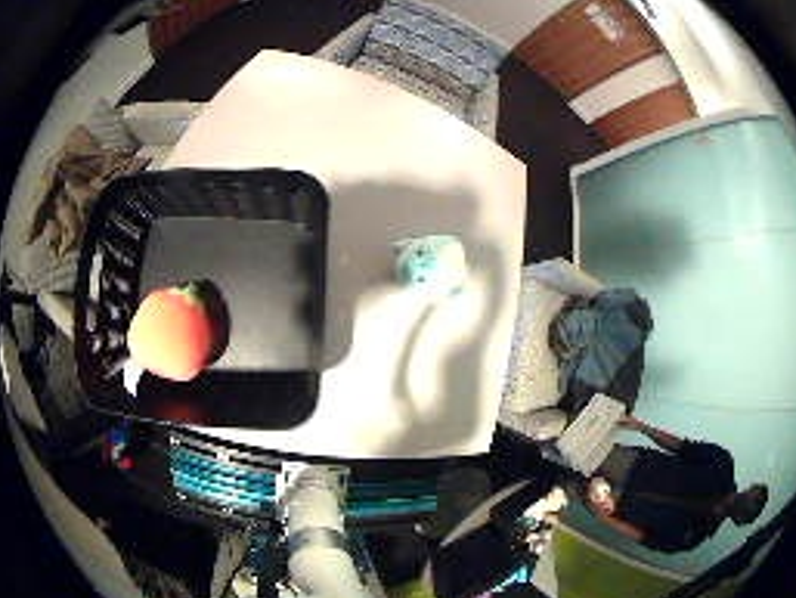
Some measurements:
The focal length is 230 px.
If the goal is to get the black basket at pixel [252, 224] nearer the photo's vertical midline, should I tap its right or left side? left
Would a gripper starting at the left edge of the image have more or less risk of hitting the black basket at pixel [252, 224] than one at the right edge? more
